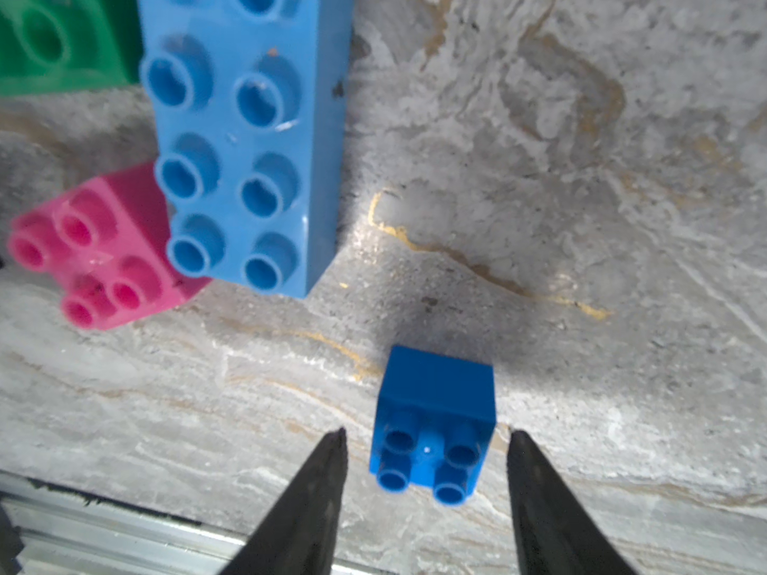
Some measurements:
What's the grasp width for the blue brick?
3.2 cm

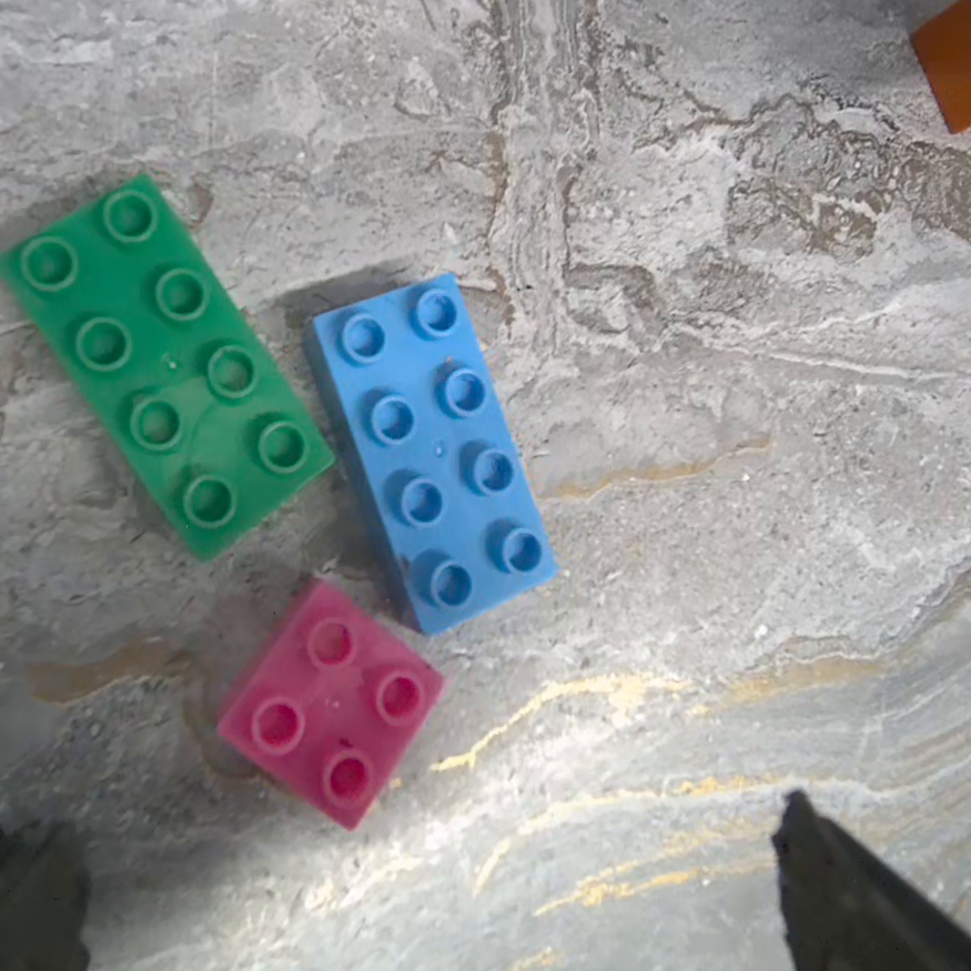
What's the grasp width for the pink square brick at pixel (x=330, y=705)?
3.2 cm

